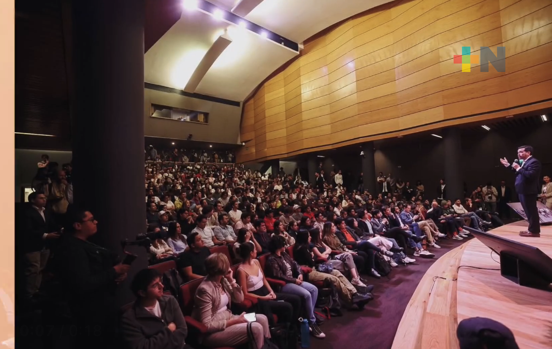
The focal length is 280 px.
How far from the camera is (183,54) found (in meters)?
11.3

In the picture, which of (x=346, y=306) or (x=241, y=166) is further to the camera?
(x=241, y=166)

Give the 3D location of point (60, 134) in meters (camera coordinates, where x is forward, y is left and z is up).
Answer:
(7.93, 6.19, 1.14)

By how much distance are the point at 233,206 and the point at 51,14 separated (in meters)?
3.93

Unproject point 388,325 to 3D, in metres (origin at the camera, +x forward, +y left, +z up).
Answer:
(2.61, -1.06, -1.43)

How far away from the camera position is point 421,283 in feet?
9.32

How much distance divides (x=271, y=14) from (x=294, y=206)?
24.7 feet

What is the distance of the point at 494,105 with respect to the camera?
6.66 meters

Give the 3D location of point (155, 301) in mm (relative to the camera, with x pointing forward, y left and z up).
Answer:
(1643, 717, -757)

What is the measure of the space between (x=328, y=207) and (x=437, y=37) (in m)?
5.80

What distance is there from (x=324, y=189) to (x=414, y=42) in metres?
5.65

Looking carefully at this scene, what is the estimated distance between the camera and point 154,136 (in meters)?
13.1

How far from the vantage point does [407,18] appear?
839 centimetres

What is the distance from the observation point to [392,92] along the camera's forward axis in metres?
8.71

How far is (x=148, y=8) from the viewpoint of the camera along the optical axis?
115 inches

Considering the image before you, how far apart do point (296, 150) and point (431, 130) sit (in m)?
5.68

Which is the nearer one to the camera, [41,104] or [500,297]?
[500,297]

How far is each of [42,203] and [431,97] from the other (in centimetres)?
871

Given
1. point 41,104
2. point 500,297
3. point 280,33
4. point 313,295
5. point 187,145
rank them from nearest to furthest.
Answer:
1. point 500,297
2. point 313,295
3. point 41,104
4. point 280,33
5. point 187,145

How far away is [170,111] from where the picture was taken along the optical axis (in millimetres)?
13688

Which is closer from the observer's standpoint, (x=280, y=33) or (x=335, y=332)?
(x=335, y=332)

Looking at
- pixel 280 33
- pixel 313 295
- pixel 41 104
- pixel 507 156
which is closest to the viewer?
pixel 313 295

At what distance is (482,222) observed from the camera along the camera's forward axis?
6.48 metres
